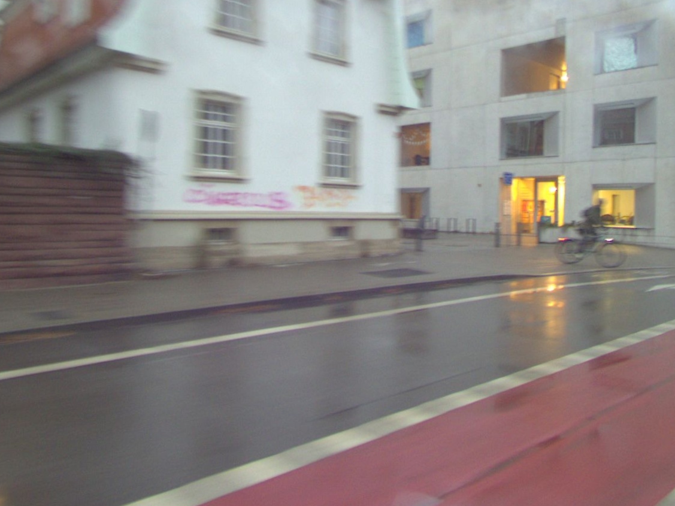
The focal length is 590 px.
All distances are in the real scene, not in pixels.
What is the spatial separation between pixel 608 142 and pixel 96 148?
2354 cm

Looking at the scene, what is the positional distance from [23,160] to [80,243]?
170 centimetres

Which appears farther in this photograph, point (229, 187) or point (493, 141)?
point (493, 141)

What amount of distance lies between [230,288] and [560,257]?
480 inches

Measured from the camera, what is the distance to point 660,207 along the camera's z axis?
84.9 feet

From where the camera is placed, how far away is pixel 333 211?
16031 millimetres

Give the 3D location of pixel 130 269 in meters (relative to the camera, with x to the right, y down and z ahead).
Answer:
(-4.04, 0.30, 11.50)

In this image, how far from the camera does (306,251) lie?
50.5ft

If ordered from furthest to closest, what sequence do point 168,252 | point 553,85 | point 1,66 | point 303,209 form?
1. point 553,85
2. point 1,66
3. point 303,209
4. point 168,252

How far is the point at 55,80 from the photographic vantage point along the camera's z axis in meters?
14.5

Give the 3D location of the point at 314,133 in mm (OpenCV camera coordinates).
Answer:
(-606, -3010, 15393)

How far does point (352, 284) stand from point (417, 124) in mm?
26469

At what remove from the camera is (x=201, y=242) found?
512 inches

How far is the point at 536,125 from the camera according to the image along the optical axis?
112 ft

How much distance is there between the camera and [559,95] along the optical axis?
97.3 ft

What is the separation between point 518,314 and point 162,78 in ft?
27.9

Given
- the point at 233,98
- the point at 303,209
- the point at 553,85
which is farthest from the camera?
the point at 553,85

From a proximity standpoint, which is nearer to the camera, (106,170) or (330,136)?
(106,170)

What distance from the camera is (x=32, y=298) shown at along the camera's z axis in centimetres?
919

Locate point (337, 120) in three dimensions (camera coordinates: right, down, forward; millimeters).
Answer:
(-2, -3531, 16183)

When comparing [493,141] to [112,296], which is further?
[493,141]

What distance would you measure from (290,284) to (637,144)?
21.2 metres

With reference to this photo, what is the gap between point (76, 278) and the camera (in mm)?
10613
